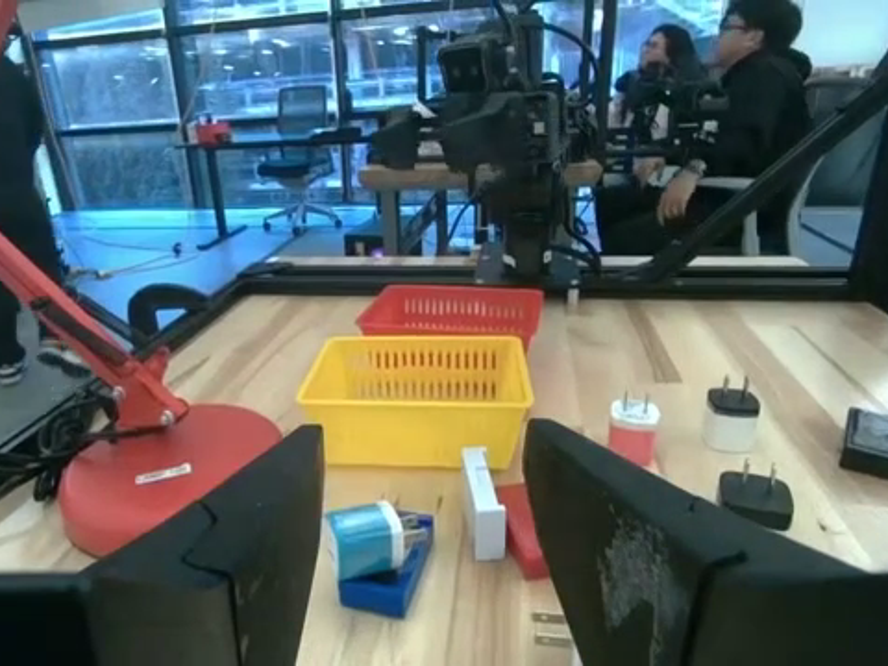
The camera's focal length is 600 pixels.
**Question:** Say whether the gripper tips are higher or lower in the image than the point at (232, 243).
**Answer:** Lower.

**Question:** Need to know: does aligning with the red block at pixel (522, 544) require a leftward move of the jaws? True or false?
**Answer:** False.

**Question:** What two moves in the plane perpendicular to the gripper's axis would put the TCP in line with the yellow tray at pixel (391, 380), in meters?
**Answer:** Right by 0.001 m and down by 0.144 m.

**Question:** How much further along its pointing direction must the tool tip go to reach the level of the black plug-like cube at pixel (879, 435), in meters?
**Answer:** Approximately 0.242 m.

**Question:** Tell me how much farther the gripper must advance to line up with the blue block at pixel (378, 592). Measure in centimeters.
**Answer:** Approximately 13.6 cm.

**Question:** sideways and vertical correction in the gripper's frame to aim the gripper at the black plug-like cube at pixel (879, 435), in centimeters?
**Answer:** Right by 31.3 cm and down by 13.3 cm.

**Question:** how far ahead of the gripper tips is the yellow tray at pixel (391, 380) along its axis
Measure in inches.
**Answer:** Approximately 13.9 in.

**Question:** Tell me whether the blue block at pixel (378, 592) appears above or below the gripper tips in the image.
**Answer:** Below.

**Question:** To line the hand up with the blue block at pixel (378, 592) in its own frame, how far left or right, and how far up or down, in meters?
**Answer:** Left by 0.009 m and down by 0.162 m.

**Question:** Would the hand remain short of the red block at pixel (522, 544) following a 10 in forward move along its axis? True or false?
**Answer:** False.

